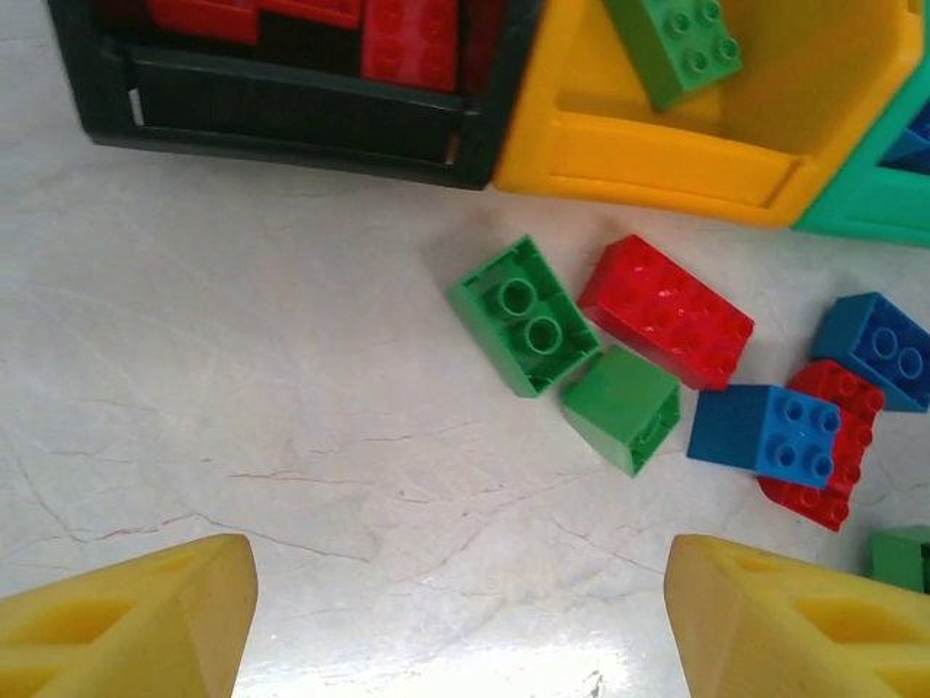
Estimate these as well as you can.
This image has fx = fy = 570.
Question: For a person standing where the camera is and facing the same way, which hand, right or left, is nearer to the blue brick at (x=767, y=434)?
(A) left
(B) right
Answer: B

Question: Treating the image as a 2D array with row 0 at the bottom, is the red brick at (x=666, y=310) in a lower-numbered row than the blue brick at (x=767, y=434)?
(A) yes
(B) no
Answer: B

